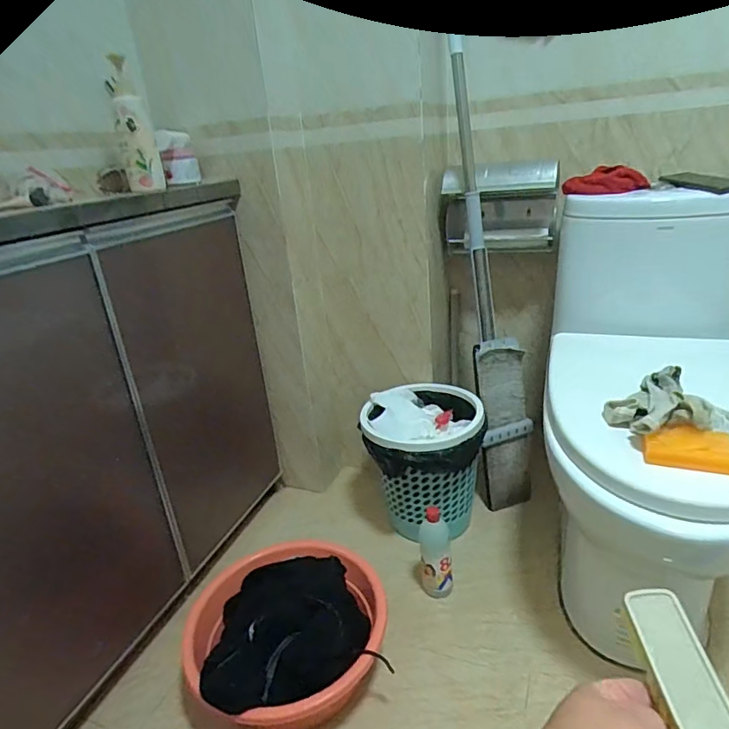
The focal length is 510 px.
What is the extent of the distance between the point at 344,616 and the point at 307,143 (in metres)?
0.909

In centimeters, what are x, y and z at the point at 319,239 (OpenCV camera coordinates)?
(-10.4, -28.5, 115.6)

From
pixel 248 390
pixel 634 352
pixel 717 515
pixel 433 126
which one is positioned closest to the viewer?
pixel 717 515

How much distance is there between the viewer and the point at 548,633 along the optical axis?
912 mm

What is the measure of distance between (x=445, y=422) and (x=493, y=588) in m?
0.344

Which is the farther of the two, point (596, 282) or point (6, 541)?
point (596, 282)

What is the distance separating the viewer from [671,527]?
649mm

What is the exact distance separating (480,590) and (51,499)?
2.559 feet

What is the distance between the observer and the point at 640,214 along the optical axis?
927 millimetres

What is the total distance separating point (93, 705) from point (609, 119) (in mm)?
1459

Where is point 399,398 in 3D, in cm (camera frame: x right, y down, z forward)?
(8.1, 7.9, 117.7)

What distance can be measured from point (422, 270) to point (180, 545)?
74.8 cm

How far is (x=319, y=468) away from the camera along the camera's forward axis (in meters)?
1.298

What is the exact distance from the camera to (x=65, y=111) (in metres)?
0.857

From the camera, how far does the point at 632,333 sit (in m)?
1.002

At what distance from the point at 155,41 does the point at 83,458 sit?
762 mm

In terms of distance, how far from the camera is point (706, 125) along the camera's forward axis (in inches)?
38.72

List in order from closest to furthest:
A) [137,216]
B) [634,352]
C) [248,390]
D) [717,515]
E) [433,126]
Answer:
[717,515] < [137,216] < [634,352] < [433,126] < [248,390]

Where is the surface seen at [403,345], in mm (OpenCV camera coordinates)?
(91, -46, 1193)

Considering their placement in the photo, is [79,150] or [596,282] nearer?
[79,150]

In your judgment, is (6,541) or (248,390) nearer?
(6,541)

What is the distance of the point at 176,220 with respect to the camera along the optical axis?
0.936m

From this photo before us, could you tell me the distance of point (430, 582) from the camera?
0.975 metres
